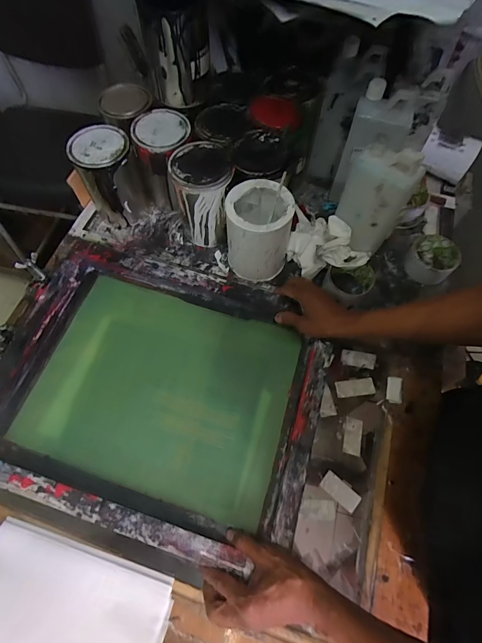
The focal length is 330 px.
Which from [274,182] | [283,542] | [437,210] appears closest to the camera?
[283,542]

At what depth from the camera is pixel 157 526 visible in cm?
43.2

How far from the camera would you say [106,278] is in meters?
0.620

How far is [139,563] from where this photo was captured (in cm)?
44.3

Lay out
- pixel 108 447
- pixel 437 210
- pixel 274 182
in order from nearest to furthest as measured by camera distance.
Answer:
pixel 108 447
pixel 274 182
pixel 437 210

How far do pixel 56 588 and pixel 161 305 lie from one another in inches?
16.36

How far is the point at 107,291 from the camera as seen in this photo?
59.8 cm

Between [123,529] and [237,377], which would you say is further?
[237,377]

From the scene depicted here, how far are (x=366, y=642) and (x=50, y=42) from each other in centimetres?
126.8

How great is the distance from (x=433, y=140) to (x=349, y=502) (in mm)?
697

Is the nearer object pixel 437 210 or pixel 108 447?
pixel 108 447

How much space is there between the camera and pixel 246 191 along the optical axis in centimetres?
54.8

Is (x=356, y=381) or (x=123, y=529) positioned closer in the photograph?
(x=123, y=529)

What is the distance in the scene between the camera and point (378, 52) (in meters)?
0.557

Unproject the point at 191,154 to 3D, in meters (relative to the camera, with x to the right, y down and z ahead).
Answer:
(-0.082, -0.278, 0.553)

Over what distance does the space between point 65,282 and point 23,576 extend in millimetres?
432

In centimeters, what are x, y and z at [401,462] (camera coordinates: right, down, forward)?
(24.2, 21.2, 49.9)

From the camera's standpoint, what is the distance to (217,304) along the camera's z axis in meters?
0.609

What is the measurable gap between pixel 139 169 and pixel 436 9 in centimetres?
46.9

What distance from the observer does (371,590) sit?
43.0cm

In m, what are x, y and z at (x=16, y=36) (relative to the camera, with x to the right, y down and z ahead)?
(-0.564, -0.714, 0.832)

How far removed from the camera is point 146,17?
484 millimetres

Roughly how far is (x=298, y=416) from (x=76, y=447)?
330mm
